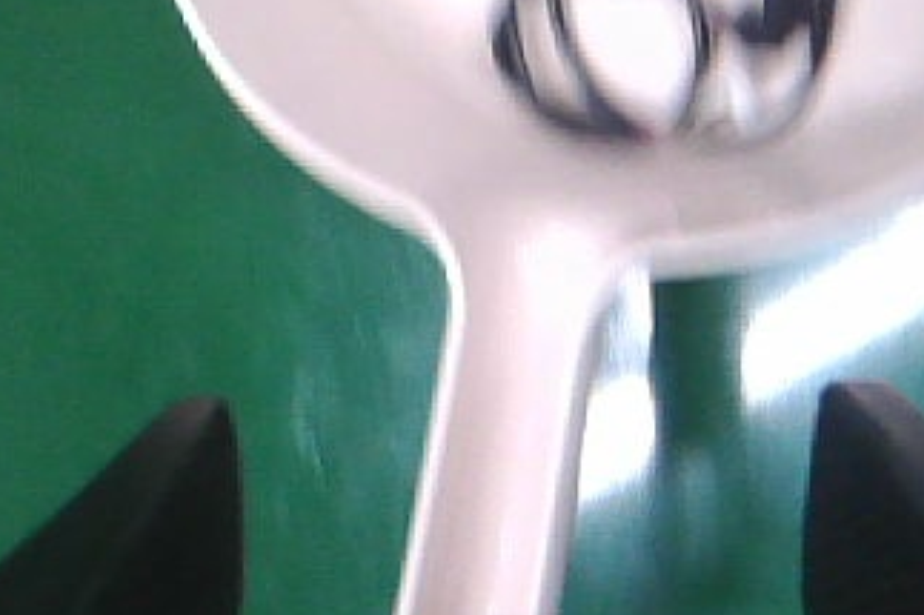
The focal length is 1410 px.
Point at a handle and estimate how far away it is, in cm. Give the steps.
Location: (496, 487)
Edge pixels: (409, 549), (562, 574)
Apparent span = √((562 - 409)² + (574 - 549)²) = 155 px
Actual span ≈ 2.9 cm
Distance from the camera = focal length · actual span / apparent span = 1410 · 2.9 / 155 = 26.4 cm
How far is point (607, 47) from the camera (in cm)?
32.1
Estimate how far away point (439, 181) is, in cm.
29.2
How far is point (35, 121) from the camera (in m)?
0.388
